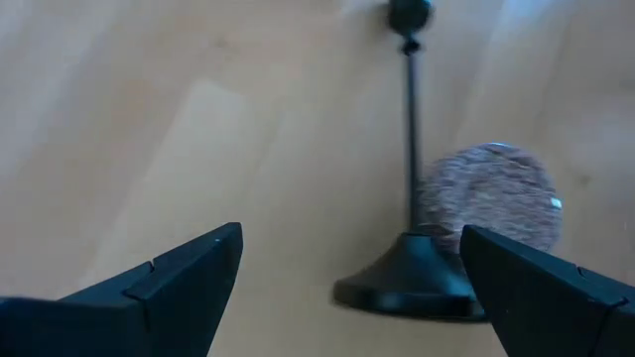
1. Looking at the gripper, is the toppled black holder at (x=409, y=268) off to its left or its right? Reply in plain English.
In this image, the toppled black holder at (x=409, y=268) sits on the gripper's right.
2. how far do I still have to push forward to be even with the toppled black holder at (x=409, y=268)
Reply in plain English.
The axial distance from the jaws to the toppled black holder at (x=409, y=268) is 0.008 metres.
